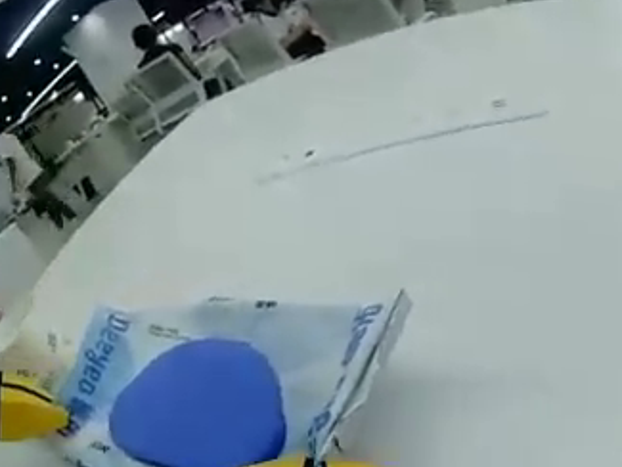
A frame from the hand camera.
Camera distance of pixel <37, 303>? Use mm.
491mm

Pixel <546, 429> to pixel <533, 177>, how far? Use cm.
17.5cm

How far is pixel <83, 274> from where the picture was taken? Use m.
0.472m

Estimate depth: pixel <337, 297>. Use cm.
23.5cm

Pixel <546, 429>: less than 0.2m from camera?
yes

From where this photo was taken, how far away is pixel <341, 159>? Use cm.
37.8cm

